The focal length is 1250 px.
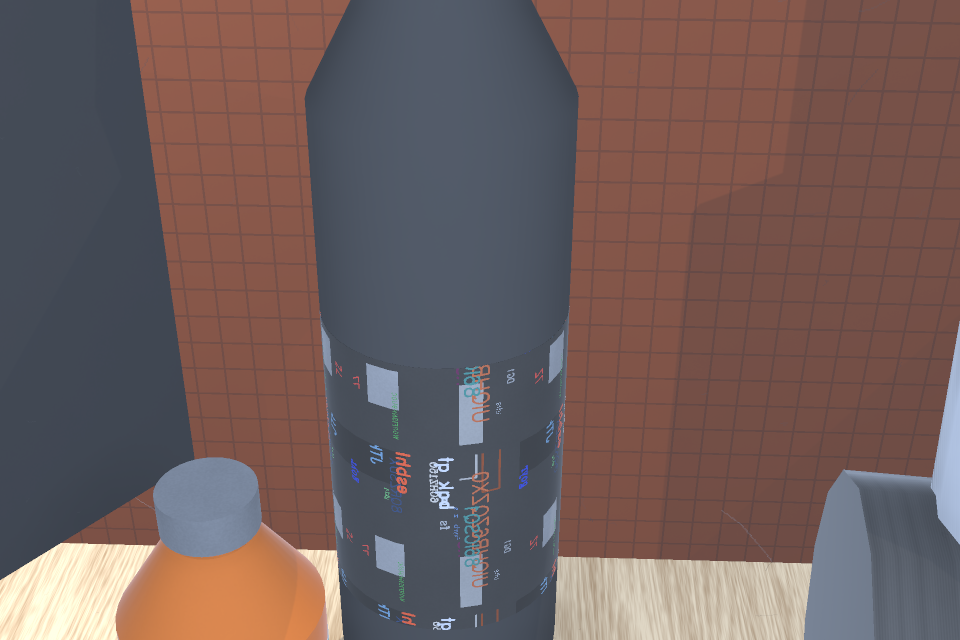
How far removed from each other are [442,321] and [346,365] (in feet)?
0.145

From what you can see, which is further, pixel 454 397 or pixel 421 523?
pixel 421 523

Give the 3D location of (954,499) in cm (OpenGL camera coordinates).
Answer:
(10.4, -3.9, -27.5)

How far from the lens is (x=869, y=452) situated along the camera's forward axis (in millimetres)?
621

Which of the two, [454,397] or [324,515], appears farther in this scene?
[324,515]

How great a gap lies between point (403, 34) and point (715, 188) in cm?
22.6

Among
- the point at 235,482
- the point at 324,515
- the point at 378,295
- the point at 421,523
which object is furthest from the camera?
the point at 324,515

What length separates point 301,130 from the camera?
1.788 feet

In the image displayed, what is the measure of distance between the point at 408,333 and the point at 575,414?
0.230 meters

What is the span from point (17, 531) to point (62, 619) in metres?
0.149

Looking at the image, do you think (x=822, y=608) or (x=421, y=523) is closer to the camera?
(x=822, y=608)

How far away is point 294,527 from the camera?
2.163 feet

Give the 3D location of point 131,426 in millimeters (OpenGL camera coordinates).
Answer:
(-116, -35, -415)

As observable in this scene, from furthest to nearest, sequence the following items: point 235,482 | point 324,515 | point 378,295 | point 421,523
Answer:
point 324,515 → point 421,523 → point 378,295 → point 235,482

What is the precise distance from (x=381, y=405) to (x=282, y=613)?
8.0 centimetres

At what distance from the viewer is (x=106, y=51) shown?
36.0 cm

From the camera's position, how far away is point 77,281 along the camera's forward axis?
379 millimetres

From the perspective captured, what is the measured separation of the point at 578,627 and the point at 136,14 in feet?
1.031

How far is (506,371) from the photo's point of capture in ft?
1.354

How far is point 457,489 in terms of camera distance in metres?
0.431

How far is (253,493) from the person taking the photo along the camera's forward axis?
0.362 meters

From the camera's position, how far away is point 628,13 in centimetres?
51.4

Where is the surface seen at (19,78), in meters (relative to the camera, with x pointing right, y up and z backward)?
(-0.125, 0.066, -0.341)
